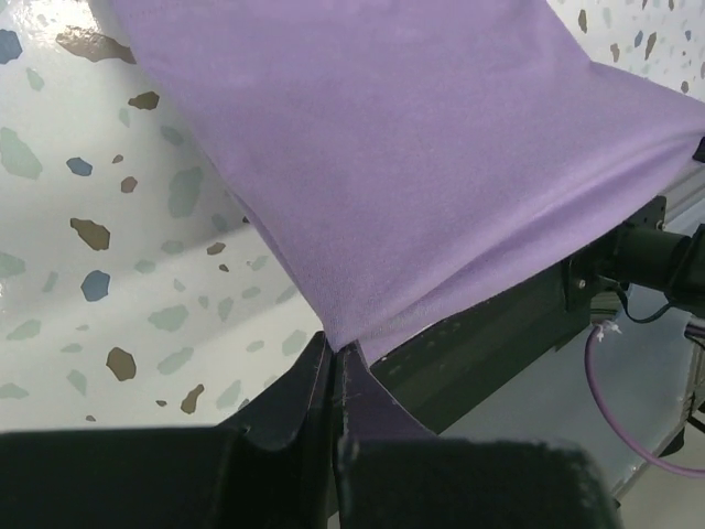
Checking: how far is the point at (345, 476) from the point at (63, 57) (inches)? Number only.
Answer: 8.5
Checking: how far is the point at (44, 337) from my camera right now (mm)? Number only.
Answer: 201
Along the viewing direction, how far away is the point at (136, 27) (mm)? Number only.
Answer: 182
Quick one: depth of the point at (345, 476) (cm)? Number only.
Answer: 3.2
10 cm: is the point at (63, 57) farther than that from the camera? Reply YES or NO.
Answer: YES
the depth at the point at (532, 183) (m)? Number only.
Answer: 0.168
